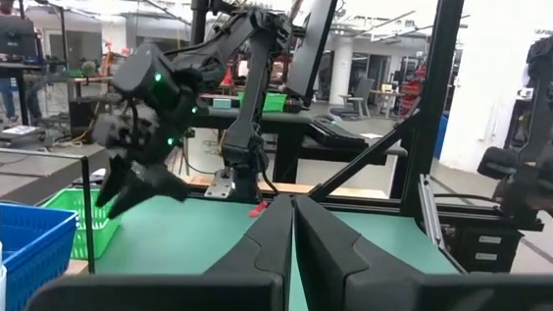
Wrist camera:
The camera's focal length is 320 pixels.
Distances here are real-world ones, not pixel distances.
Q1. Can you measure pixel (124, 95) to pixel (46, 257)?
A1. approx. 201 millimeters

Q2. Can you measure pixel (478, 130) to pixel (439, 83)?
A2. approx. 3399 millimeters

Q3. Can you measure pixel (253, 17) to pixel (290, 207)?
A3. approx. 570 millimeters

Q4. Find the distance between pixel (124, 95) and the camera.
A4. approx. 392 millimeters

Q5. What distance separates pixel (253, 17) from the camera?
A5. approx. 591 millimeters

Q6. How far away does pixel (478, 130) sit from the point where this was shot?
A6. approx. 3466 millimeters

